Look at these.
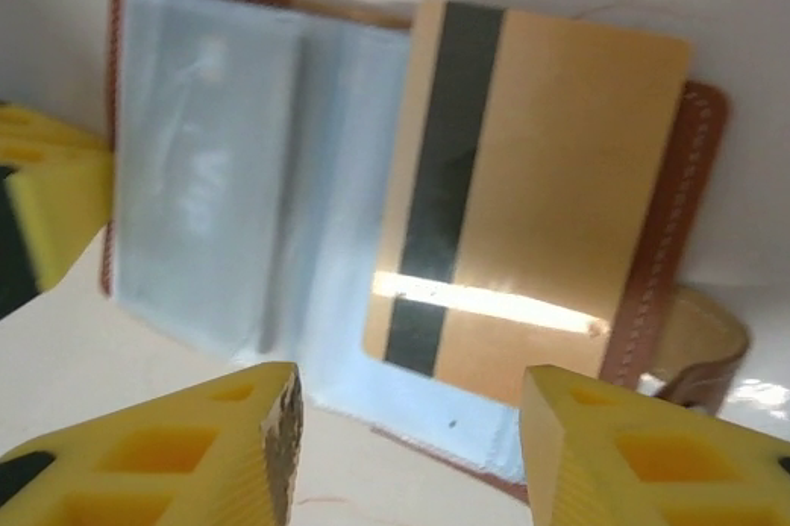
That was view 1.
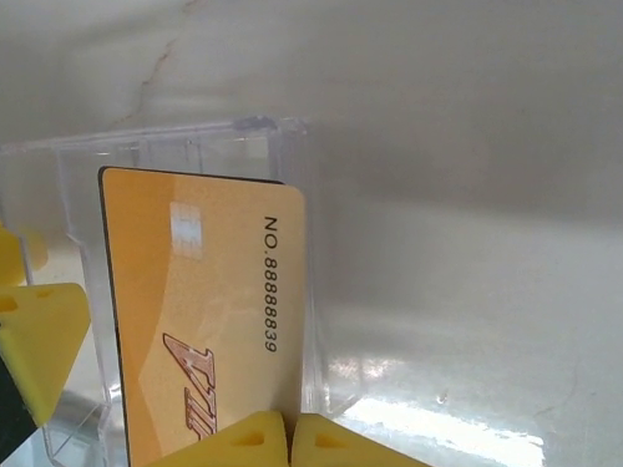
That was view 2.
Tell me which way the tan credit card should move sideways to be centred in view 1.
left

